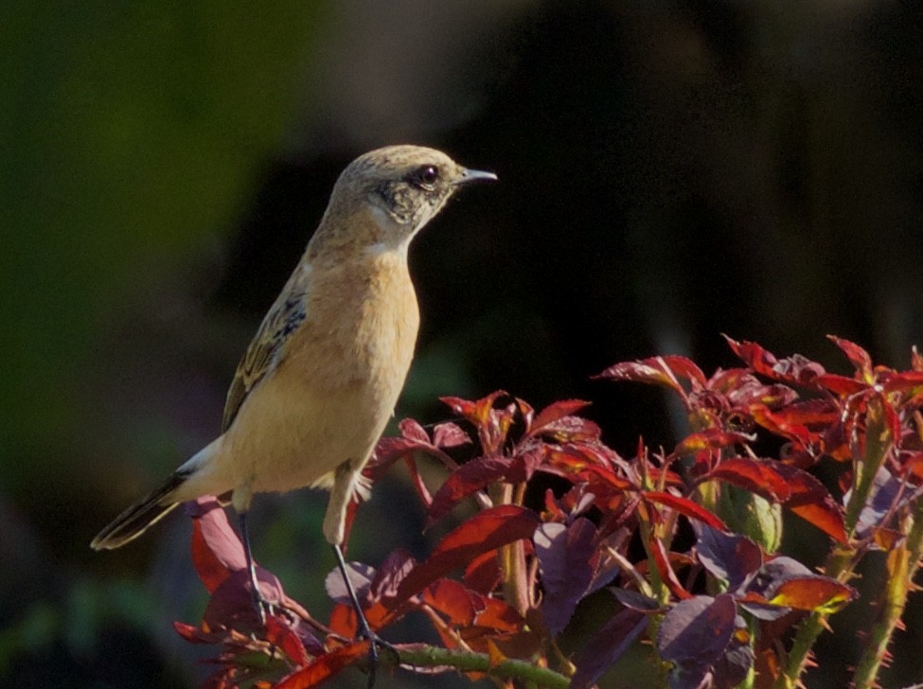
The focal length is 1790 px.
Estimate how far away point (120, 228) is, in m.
0.443
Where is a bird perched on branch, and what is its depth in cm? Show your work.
Pixel: (322, 358)
Edges: (254, 596), (432, 150)
Size in pixels = √((432 − 254)² + (596 − 150)²) = 480 px
Physical size ≈ 10.1 cm
Distance from the camera = focal length × physical size / size in pixels = 1790 × 10.1 / 480 = 37.7 cm
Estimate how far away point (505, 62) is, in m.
0.435
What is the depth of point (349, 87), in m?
0.446
